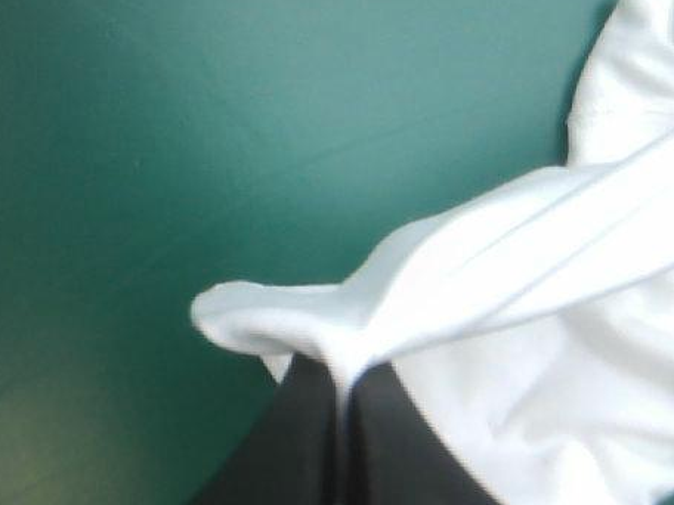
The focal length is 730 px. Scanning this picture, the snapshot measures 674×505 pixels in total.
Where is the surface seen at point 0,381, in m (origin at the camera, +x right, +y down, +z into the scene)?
(-0.120, 0.046, 0.267)

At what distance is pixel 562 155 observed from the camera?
274mm

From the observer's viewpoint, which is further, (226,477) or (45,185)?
(45,185)

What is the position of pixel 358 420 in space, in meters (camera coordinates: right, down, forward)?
(0.003, 0.022, 0.096)

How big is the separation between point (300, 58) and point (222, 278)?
3.43 inches

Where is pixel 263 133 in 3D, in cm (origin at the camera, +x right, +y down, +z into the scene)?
(-2.7, -4.4, 26.9)

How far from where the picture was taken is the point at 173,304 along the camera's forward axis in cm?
26.8

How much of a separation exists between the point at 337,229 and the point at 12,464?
142 mm

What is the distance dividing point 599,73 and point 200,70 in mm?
144

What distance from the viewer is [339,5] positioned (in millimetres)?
270

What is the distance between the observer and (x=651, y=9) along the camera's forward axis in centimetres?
24.9

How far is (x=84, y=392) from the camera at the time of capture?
26.8cm

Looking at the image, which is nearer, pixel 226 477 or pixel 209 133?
pixel 226 477

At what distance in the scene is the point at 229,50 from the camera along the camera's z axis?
0.268 metres

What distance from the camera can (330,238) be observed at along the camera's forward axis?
27.2 cm

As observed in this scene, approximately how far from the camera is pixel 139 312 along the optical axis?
10.52 inches

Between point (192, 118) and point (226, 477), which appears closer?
point (226, 477)

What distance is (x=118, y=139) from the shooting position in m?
0.265

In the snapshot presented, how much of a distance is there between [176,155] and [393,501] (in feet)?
0.688

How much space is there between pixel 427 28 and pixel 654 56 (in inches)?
3.15

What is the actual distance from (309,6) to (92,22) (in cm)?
7.9
